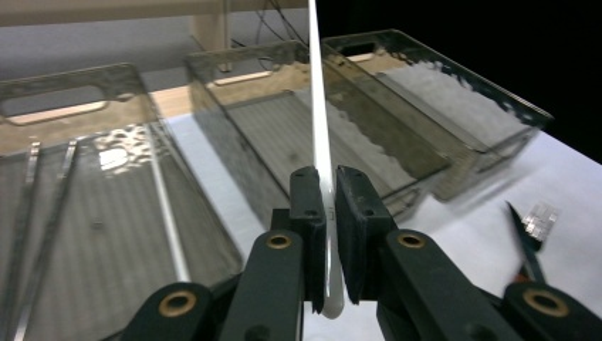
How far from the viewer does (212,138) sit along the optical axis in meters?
0.338

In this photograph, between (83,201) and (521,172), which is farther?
(521,172)

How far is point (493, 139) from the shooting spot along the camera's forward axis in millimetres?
414

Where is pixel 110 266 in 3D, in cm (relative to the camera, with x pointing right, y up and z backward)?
(-15.0, -7.5, -24.0)

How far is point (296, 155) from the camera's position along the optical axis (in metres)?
0.360

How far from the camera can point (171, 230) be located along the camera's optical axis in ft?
0.879

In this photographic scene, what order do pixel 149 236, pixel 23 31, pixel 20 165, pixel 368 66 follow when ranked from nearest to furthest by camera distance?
pixel 149 236
pixel 20 165
pixel 368 66
pixel 23 31

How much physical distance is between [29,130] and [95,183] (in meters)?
0.091

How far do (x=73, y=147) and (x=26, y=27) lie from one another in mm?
2201

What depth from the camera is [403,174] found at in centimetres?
32.1

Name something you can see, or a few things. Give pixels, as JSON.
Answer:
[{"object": "white stick", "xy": [318, 127]}]

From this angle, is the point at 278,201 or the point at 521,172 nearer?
the point at 278,201

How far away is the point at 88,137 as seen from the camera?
33.6 cm

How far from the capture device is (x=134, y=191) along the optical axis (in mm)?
293

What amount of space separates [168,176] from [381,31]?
1.257 ft

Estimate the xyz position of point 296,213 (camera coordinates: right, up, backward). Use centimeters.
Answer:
(-0.1, -1.1, -8.0)

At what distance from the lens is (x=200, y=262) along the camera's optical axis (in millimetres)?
252

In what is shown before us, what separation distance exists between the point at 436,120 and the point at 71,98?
1.492ft
